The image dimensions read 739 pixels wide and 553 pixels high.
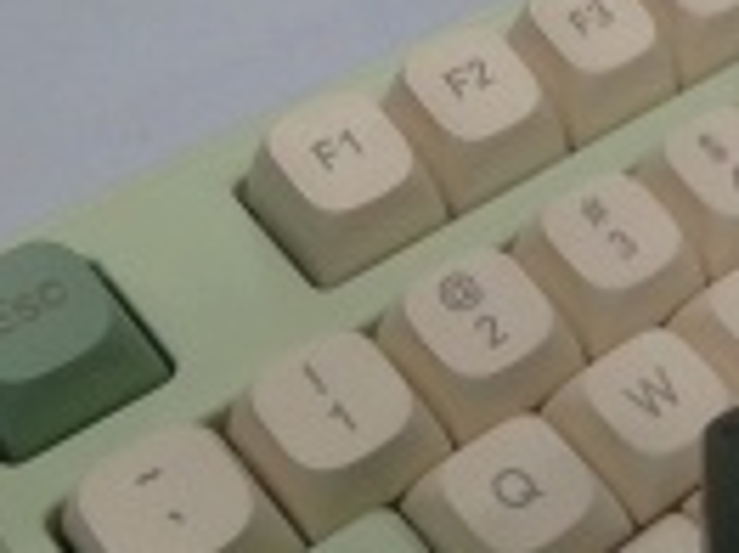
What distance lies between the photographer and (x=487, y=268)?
14.0 centimetres

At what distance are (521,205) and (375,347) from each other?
0.03 m

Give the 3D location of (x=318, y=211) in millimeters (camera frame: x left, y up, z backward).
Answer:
(5, 7, -146)

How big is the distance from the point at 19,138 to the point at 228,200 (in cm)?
6.8

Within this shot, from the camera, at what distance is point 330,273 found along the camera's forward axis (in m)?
0.15

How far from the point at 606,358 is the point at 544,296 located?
12 mm

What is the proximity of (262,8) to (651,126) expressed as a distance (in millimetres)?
91

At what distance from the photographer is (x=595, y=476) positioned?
0.13 metres

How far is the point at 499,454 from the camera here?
0.13 metres

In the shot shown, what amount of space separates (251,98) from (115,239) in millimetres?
66

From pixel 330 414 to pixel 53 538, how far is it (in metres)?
0.03

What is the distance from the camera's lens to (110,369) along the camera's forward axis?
139 millimetres

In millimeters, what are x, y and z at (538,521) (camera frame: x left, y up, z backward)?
(-17, -25, -123)

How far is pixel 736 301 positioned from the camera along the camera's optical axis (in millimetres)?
137

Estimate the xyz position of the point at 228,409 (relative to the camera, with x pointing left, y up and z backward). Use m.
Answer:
(0.015, -0.015, -0.141)

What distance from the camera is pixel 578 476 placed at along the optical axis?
125mm

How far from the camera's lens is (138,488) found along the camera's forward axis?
4.97 inches

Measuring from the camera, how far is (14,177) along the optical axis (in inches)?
8.21
